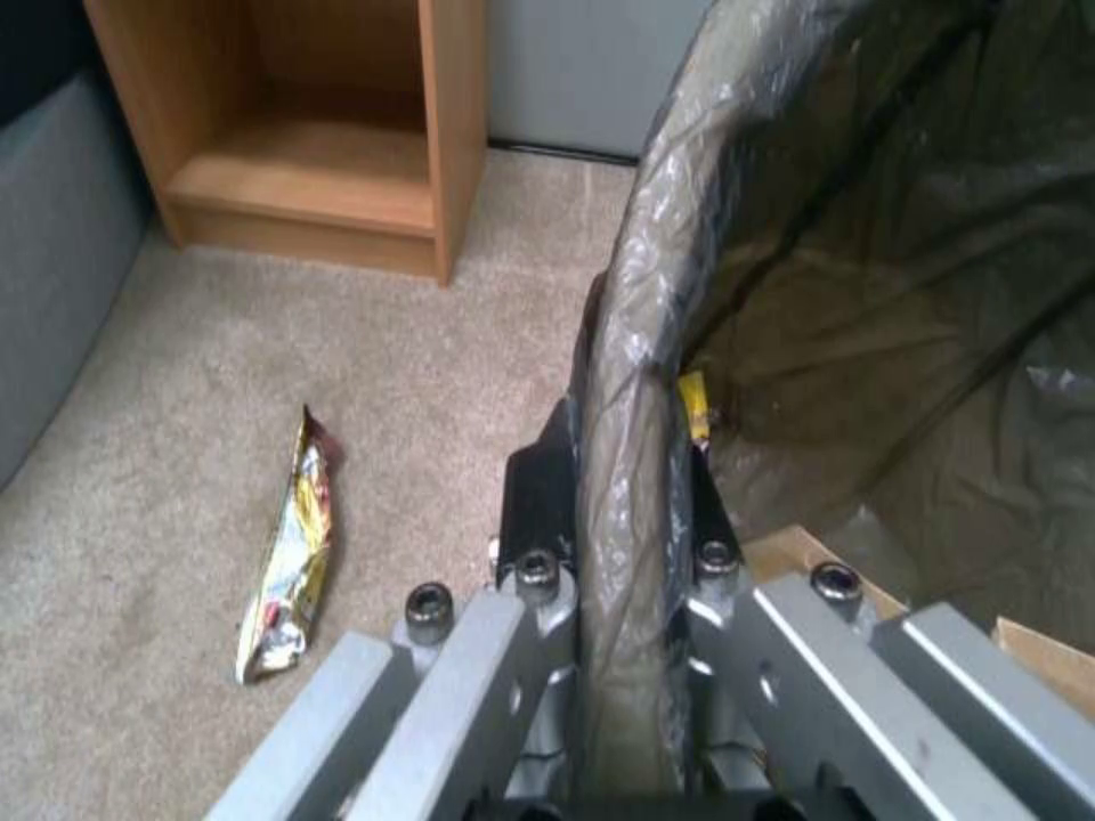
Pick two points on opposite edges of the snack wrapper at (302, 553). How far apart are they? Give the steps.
Physical size ≈ 6.0 cm
Opposite edges: (271, 544), (330, 561)
Size in the image = √((330 - 271)² + (561 - 544)²) = 61 px
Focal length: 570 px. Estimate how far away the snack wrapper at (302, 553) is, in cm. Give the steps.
Depth = focal length × physical size / size in the image = 570 × 6.0 / 61 = 56.1 cm
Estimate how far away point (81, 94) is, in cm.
62.7
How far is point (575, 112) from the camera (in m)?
0.959
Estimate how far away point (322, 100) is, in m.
0.930
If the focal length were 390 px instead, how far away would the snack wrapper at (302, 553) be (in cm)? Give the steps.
Depth = focal length × physical size / size in the image = 390 × 6.0 / 61 = 38.4 cm
